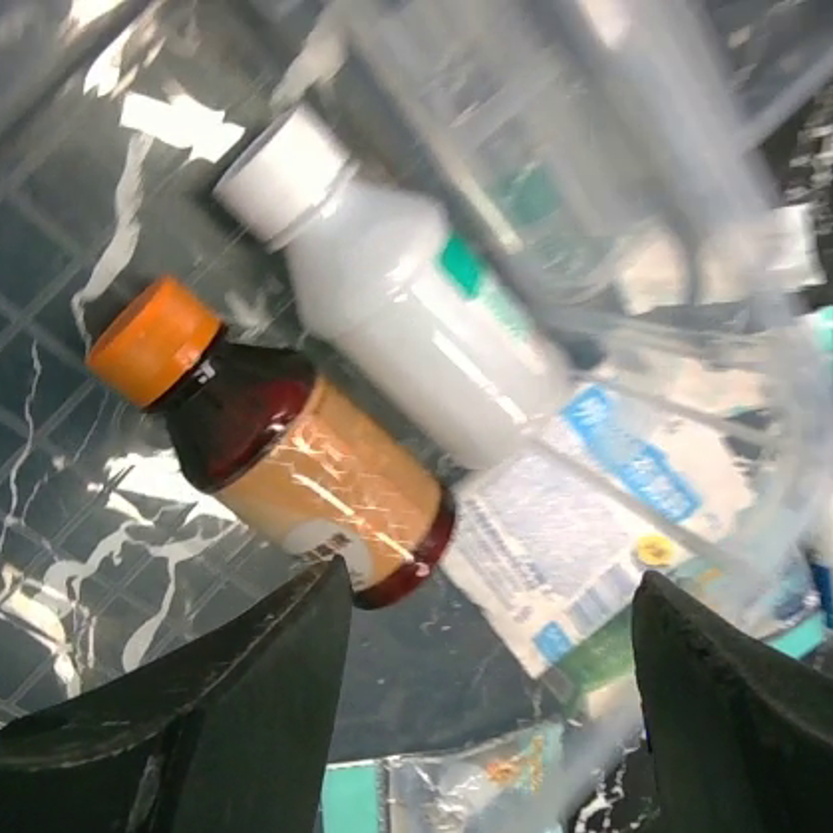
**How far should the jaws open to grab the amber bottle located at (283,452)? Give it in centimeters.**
~4.0 centimeters

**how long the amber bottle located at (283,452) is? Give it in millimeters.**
~99 millimeters

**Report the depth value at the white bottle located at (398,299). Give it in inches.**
~7.4 inches

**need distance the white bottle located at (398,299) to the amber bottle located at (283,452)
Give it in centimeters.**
~4.6 centimeters

